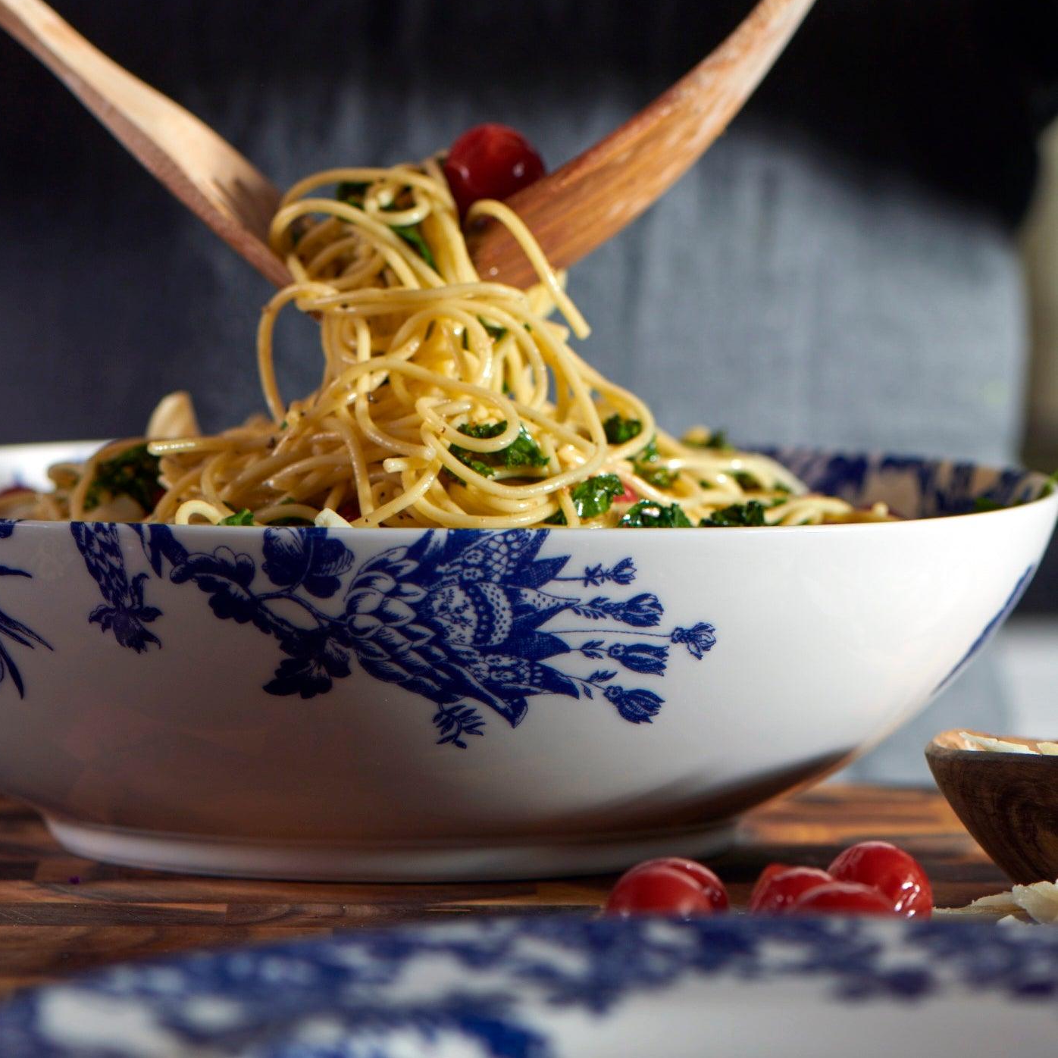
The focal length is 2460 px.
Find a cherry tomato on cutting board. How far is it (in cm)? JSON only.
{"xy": [668, 889], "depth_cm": 52.0}
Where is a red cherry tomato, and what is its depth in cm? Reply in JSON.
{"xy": [842, 900], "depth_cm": 50.9}
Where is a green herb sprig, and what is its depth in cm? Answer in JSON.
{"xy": [501, 457], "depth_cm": 66.3}
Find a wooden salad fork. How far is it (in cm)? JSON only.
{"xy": [684, 104], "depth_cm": 69.3}
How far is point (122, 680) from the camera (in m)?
0.561
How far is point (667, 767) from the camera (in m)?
0.571
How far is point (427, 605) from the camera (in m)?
0.543
